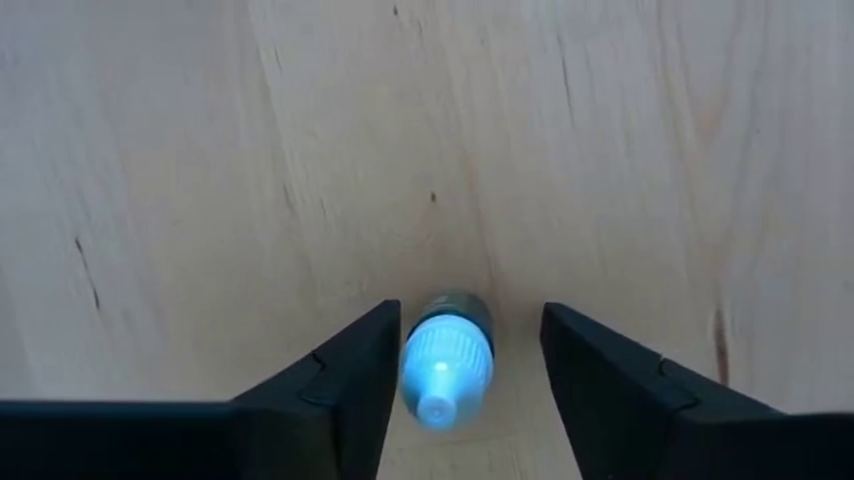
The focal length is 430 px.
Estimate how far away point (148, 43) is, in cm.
11.3
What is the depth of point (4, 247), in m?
0.124
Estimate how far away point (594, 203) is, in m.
0.104
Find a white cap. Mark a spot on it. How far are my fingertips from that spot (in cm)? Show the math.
Where the fingertips would meet: at (471, 319), depth ≈ 11.0 cm
White cap: at (446, 371), depth ≈ 7.1 cm
Forward = object depth - fingertip depth = 7.1 - 11.0 = -3.9 cm
Right of the fingertips ≈ -0.8 cm
Down from the fingertips ≈ 0.2 cm
Distance = sqrt(forward^2 + right^2 + down^2) = sqrt((-3.9)^2 + (-0.8)^2 + 0.2^2) = 4.0 cm
